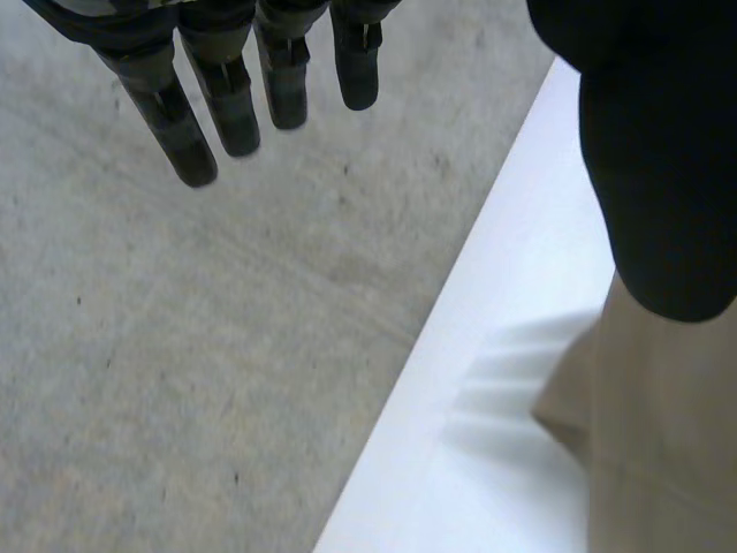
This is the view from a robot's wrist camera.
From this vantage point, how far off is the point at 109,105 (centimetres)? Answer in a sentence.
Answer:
I'd estimate 47.9 centimetres.
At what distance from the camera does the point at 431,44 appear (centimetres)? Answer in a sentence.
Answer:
It's roughly 60.0 centimetres from the lens.
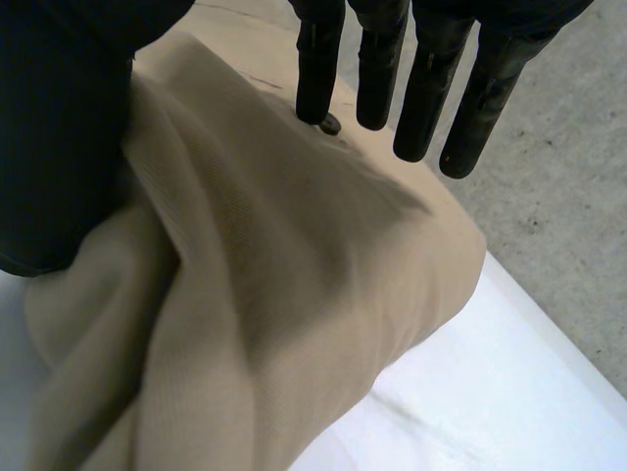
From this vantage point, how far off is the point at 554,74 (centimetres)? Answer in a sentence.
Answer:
I'd estimate 54.7 centimetres.
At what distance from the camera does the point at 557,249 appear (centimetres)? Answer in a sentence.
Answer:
It's roughly 55.6 centimetres from the lens.
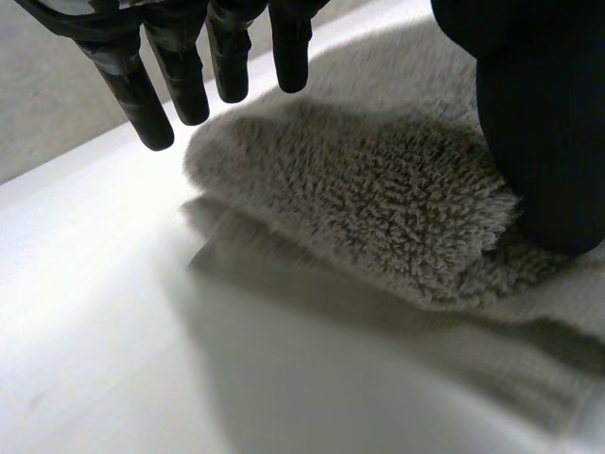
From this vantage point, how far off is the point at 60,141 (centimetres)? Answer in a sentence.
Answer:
I'd estimate 56.1 centimetres.
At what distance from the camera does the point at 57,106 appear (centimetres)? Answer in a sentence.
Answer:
It's roughly 54.5 centimetres from the lens.
